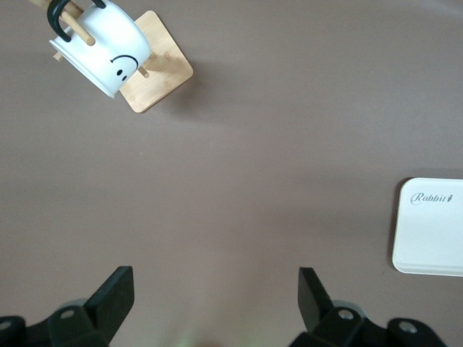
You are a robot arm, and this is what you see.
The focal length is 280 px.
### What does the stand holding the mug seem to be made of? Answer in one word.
Wood

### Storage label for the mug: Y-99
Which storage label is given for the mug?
The mug's storage label is Y-99.

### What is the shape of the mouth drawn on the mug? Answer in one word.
Curved

### Along the line the hand is pointing, how far ahead of the fingertips does the cup located at (109, 51) lie? Answer in a sentence.
The forward distance from the fingertips along the gripper's axis to the cup located at (109, 51) is 7.6 in.

### What is the lateral distance, with direction, from the gripper tips to the cup located at (109, 51)? Answer in a sentence.
The left-right offset of the cup located at (109, 51) with respect to the end effector is 5.6 in to the left.

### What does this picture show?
A white mug with a black handle and a simple face hangs on a wooden stand, with a white object at the right and two black gripper fingers at the bottom, all over a plain greyish-brown surface.

